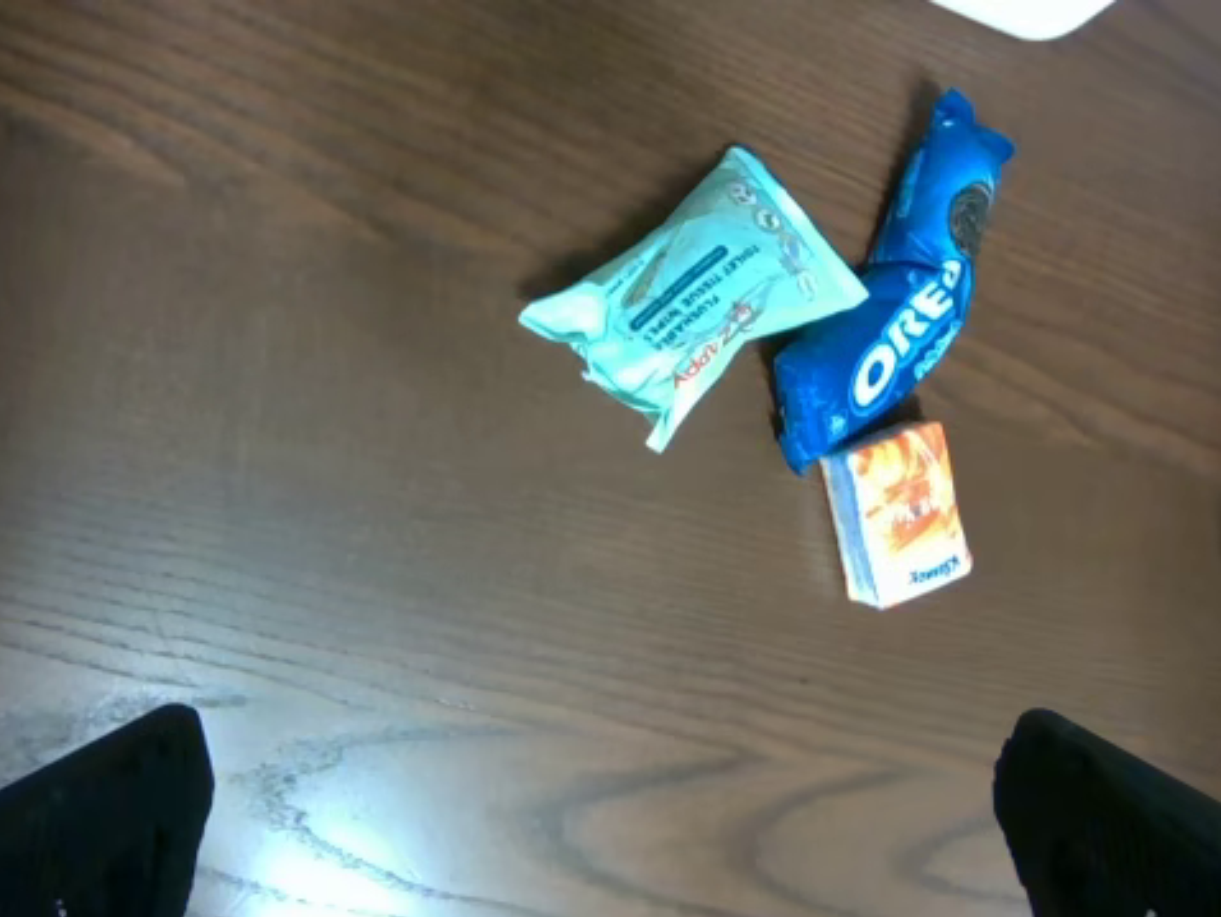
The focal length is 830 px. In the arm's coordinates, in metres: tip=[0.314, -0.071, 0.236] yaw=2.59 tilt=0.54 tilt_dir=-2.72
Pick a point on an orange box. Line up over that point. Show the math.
Orange box: pixel (890, 486)
Spot straight below the gripper: (396, 536)
Gap right in the image ≈ 0.207 m
Gap up in the image ≈ 0.019 m
Image right, in the arm's axes = (cos(yaw), sin(yaw)) = (cos(2.59), sin(2.59)) = (-0.852, 0.524)
Image up, in the arm's axes = (-sin(yaw), cos(yaw)) = (-0.524, -0.852)
Move = gap right · image right + gap up · image up = 0.207 · (-0.852, 0.524) + 0.019 · (-0.524, -0.852) = (-0.186, 0.092) m
Target = tip + move = (0.314, -0.071) + (-0.186, 0.092) = (0.128, 0.021) m
Length of the move = √((-0.186)² + 0.092²) = 0.208 m
Lined up already (within 0.02 m)? 0.208 ≥ 0.02, so no
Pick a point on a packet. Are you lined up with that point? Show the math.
Packet: pixel (736, 272)
Spot straight below the gripper: (396, 536)
Gap right in the image ≈ 0.123 m
Gap up in the image ≈ 0.104 m
Image right, in the arm's axes = (cos(yaw), sin(yaw)) = (cos(2.59), sin(2.59)) = (-0.852, 0.524)
Image up, in the arm's axes = (-sin(yaw), cos(yaw)) = (-0.524, -0.852)
Move = gap right · image right + gap up · image up = 0.123 · (-0.852, 0.524) + 0.104 · (-0.524, -0.852) = (-0.159, -0.024) m
Target = tip + move = (0.314, -0.071) + (-0.159, -0.024) = (0.155, -0.095) m
Length of the move = √((-0.159)² + (-0.024)²) = 0.161 m
Lined up (within 0.02 m)? 0.161 ≥ 0.02, so no
